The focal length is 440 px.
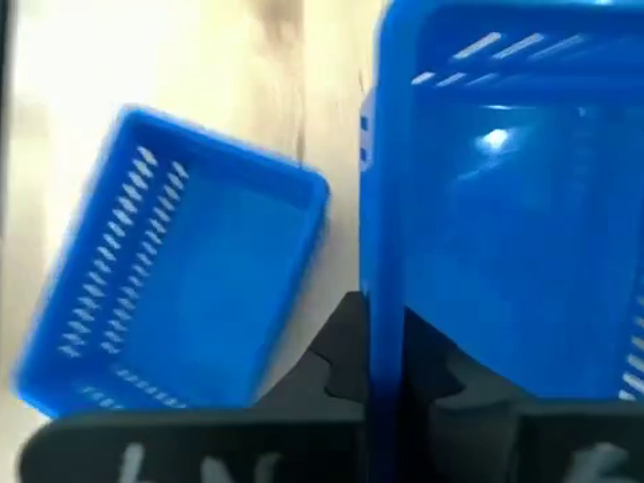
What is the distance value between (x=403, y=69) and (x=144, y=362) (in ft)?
0.844

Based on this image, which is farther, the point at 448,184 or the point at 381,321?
the point at 448,184

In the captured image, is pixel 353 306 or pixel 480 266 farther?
pixel 480 266

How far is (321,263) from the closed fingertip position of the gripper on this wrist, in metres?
0.132

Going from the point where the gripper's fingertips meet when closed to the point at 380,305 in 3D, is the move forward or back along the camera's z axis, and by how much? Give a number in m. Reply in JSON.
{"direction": "back", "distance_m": 0.039}

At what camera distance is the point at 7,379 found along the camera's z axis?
0.975 ft

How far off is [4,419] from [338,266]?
25.5 centimetres

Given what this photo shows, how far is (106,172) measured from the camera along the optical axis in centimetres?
22.5

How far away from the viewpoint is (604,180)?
5.71 inches

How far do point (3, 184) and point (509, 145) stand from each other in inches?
13.30

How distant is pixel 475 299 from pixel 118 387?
0.210m

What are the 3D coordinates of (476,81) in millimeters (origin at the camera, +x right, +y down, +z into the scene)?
(46, -47, 127)

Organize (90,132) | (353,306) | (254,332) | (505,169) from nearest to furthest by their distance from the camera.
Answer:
(353,306), (505,169), (254,332), (90,132)

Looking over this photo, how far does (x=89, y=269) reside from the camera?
0.772 ft

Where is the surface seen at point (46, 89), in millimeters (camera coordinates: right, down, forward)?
(-195, -108, 309)

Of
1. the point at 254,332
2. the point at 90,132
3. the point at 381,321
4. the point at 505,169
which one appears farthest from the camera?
the point at 90,132

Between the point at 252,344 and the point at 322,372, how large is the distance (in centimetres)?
19.0

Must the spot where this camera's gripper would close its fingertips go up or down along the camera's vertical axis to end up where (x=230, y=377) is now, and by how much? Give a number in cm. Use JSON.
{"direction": "down", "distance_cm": 5.9}

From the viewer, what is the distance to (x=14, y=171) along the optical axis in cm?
31.2

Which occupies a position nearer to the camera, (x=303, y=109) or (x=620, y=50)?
(x=620, y=50)

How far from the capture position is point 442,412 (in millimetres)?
56

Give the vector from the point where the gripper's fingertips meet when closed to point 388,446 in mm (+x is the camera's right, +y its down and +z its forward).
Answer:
(-1, 16, -35)

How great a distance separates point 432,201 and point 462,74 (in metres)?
0.042

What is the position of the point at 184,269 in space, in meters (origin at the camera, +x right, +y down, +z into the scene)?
(-0.083, 0.017, 0.265)

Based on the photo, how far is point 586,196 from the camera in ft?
0.482

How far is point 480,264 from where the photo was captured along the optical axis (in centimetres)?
15.1

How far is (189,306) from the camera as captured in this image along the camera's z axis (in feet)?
0.858
